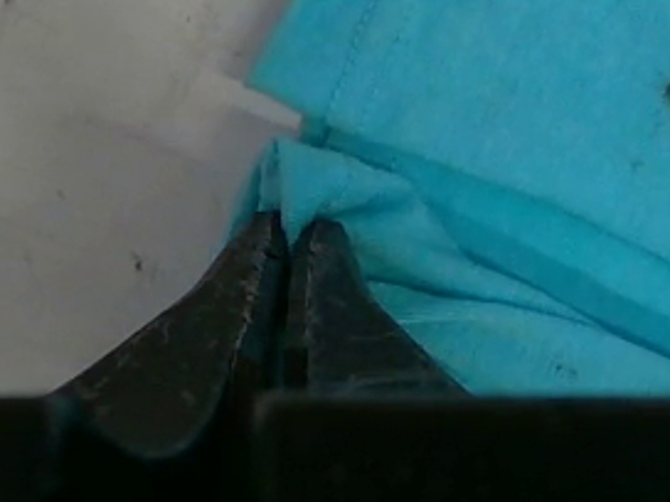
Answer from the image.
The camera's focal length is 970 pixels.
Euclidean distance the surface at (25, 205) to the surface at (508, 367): 3.3 in
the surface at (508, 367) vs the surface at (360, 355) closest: The surface at (360, 355)
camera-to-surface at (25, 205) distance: 6.4 in
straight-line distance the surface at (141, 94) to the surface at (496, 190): 2.4 in
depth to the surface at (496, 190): 6.3 in
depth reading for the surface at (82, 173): 6.3 in
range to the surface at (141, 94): 6.2 in
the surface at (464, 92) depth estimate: 6.1 in
